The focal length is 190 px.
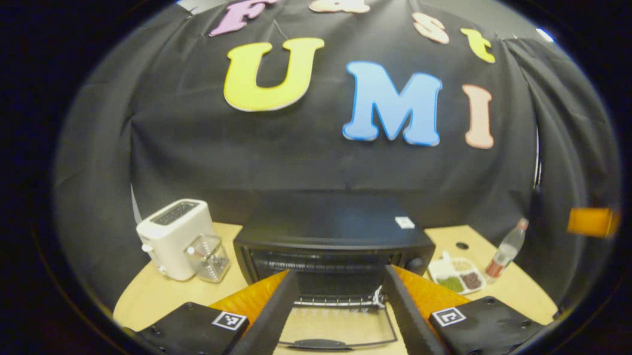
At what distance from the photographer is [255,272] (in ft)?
1.045

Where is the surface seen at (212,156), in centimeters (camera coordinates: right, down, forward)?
(-36.7, -9.0, 60.1)

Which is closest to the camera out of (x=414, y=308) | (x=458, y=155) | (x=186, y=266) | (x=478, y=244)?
(x=414, y=308)

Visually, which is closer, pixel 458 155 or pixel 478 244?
pixel 478 244

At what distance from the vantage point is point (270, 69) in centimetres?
52.7

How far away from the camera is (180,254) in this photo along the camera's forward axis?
1.113 feet

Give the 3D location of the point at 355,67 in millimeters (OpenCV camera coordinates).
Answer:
(115, -413, 518)

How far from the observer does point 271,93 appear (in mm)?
544

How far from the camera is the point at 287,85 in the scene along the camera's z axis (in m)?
0.536

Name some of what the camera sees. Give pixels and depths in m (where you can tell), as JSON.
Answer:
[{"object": "clear holder", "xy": [209, 258]}, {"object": "door handle", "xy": [318, 345]}, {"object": "wooden table", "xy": [156, 293]}, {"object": "black electric oven", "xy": [336, 241], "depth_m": 0.288}, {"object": "white toaster", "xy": [174, 236]}]

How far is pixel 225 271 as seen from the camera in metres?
0.407

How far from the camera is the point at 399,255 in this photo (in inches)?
10.97

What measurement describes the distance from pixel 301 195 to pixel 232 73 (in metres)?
0.525

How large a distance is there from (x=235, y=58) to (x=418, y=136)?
720mm

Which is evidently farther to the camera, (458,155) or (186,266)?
(458,155)

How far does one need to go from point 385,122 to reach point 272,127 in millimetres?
365

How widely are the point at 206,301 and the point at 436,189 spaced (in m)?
0.830

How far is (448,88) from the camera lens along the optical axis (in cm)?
51.6
